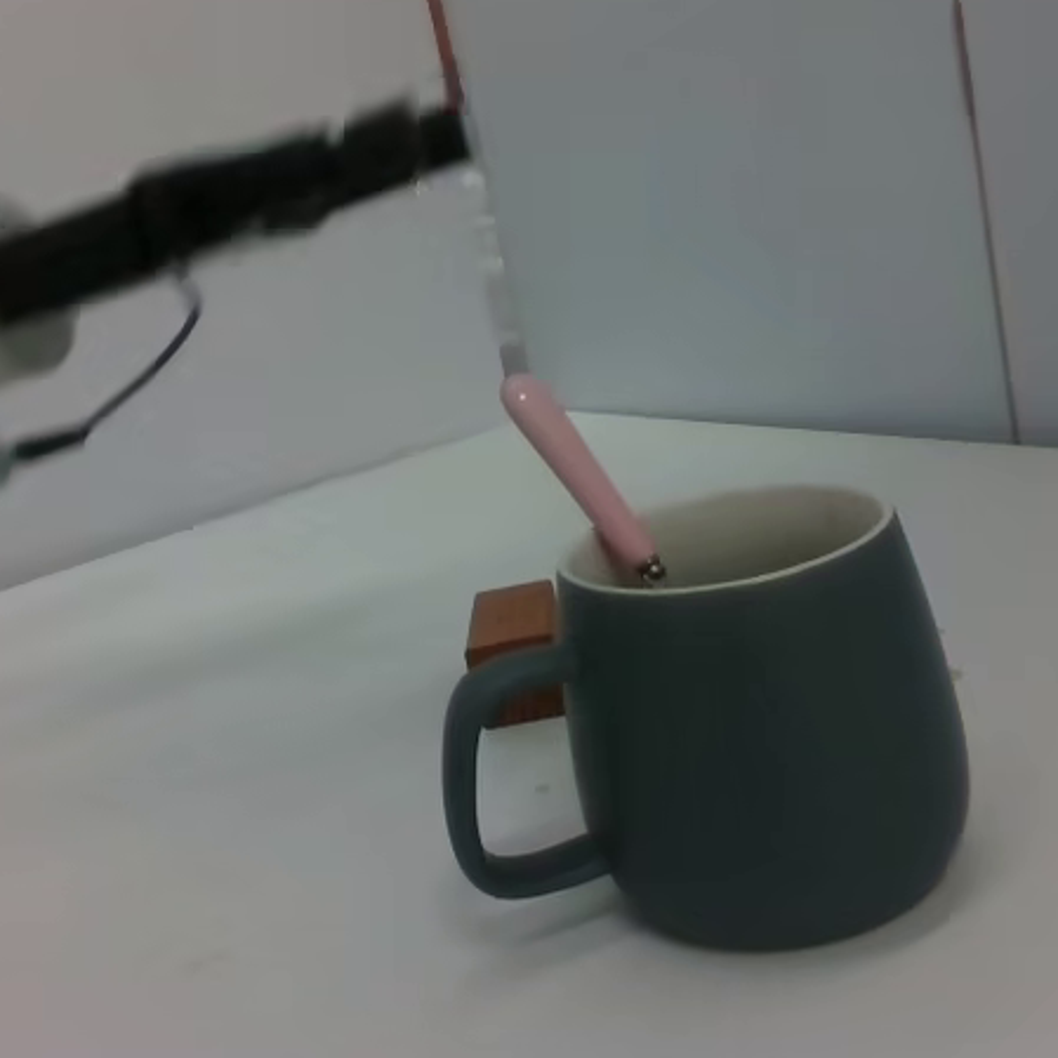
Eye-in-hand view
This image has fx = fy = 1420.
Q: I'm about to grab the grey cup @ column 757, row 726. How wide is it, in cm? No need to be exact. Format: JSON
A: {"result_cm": 12}
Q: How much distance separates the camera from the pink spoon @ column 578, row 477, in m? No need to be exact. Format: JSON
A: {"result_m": 0.36}
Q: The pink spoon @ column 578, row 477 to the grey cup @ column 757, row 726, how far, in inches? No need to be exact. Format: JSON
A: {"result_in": 3}
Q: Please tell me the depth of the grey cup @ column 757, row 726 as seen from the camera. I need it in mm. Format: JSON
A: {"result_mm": 305}
